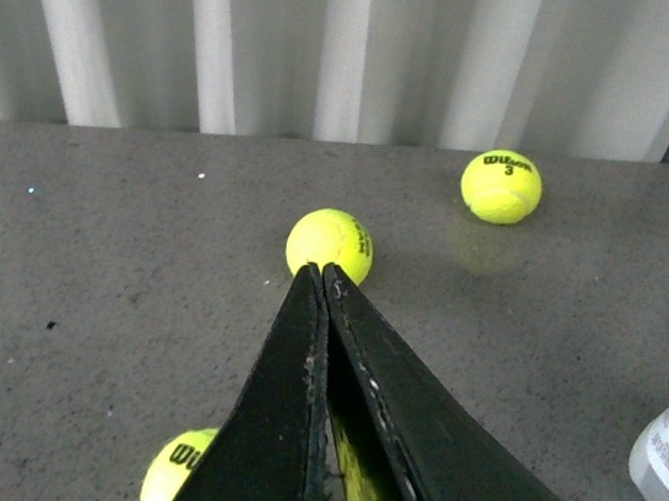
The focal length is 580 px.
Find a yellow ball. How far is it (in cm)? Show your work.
Pixel: (503, 184)
Endpoints: (461, 186), (540, 186)
Span in pixels = 540 - 461 = 79 px
Actual span ≈ 6.7 cm
Depth = focal length * actual span / span in pixels = 580 * 6.7 / 79 = 49.2 cm
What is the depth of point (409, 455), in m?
0.060
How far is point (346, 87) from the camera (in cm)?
61.7
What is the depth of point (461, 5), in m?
0.570
